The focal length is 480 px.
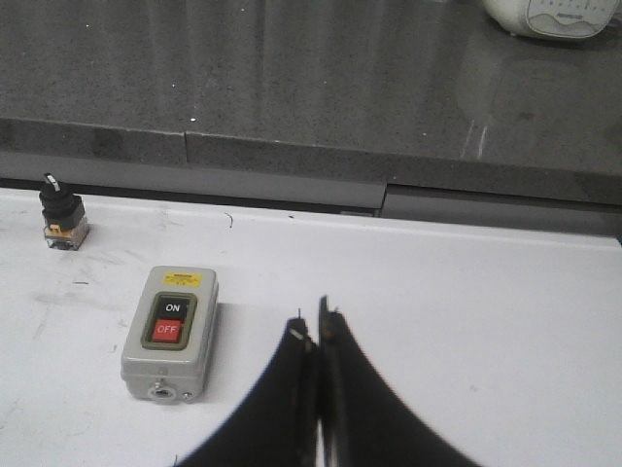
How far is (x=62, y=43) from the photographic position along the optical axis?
635mm

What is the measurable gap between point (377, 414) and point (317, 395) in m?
0.017

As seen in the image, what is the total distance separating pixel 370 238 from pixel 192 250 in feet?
0.641

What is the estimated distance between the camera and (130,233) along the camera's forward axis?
507 millimetres

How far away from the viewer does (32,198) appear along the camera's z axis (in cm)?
53.2

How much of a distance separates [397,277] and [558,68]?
0.493 metres

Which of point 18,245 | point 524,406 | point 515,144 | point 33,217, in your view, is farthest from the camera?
point 515,144

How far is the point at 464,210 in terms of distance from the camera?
571mm

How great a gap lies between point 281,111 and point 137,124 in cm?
15.7

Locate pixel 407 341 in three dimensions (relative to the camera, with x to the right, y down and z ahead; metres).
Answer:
(0.091, 0.108, 0.436)

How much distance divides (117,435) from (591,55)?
2.937 feet

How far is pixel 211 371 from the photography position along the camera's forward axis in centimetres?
39.2

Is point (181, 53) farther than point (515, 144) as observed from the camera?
Yes

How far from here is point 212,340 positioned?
16.36 inches

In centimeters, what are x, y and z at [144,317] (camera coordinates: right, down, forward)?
(-12.4, 7.2, 36.4)

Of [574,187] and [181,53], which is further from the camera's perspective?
[181,53]

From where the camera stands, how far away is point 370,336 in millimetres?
436

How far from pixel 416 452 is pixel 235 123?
485 millimetres

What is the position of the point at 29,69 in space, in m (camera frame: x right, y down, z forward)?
(-0.327, -0.179, 0.567)

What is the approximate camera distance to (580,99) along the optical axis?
0.669 meters

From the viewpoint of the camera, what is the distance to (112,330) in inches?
16.23

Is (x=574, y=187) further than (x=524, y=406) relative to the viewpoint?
Yes

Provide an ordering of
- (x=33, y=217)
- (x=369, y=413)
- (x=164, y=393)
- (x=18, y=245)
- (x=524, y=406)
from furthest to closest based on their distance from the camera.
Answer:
(x=33, y=217) > (x=18, y=245) > (x=524, y=406) > (x=164, y=393) > (x=369, y=413)
